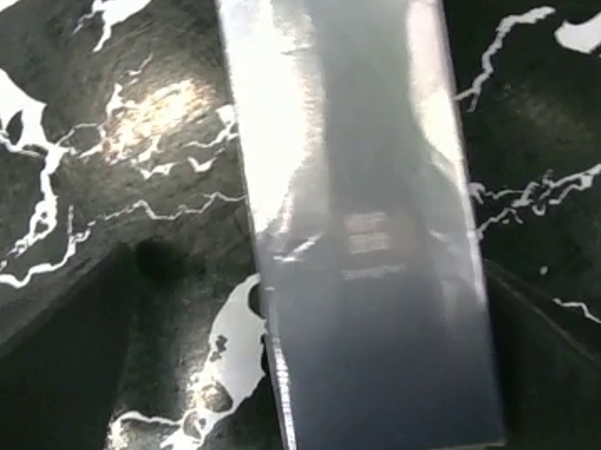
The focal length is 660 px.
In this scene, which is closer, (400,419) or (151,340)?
(400,419)

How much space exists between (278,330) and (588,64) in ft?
0.318

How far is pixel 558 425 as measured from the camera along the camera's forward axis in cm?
9.0

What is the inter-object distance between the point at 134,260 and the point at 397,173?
7.6 cm

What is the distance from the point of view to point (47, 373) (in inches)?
4.01

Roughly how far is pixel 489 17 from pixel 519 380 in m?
0.085

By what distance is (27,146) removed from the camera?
0.156 m

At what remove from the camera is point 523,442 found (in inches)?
4.14

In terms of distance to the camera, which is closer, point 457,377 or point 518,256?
point 457,377

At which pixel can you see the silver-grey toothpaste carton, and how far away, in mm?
(339,29), 107 mm

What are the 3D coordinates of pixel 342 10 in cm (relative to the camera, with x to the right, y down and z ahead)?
(0.7, -3.5, 10.6)

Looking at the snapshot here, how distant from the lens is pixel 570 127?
0.151 meters

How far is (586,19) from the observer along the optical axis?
0.487ft

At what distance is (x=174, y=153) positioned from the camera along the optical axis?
15.5 cm

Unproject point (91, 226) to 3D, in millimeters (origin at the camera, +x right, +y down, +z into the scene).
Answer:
(-50, 0, 157)

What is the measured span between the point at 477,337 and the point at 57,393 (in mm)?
69

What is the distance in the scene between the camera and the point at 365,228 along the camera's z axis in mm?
108
